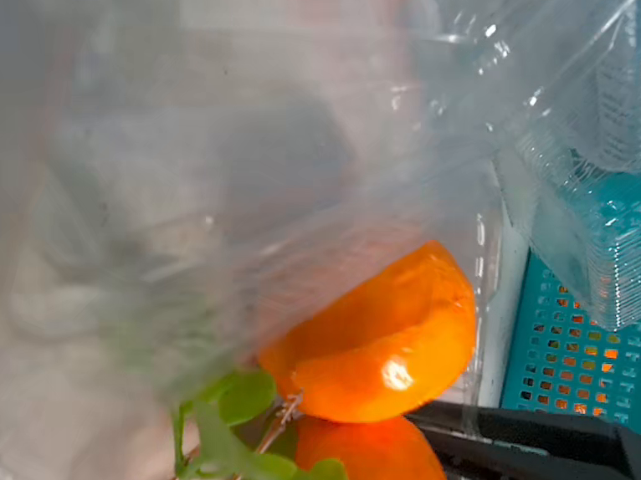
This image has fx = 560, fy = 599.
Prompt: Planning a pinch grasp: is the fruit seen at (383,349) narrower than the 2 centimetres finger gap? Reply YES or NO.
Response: NO

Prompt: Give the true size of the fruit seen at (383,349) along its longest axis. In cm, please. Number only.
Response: 5.4

